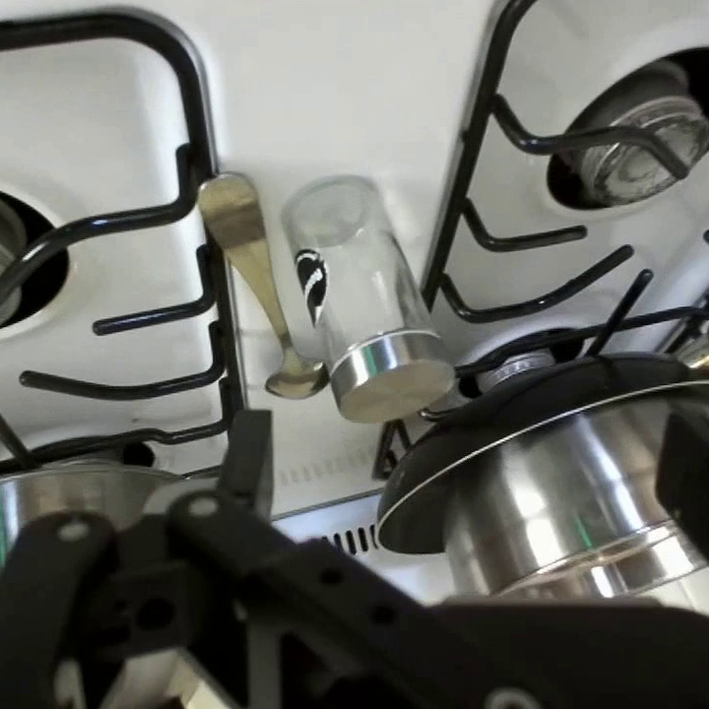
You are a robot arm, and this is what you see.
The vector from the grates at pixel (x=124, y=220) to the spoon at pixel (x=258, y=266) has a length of 8 cm.
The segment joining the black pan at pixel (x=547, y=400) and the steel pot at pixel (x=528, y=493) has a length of 6 cm.
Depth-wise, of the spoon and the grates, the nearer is the grates.
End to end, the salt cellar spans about 10 cm.
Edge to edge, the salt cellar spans 4 cm.
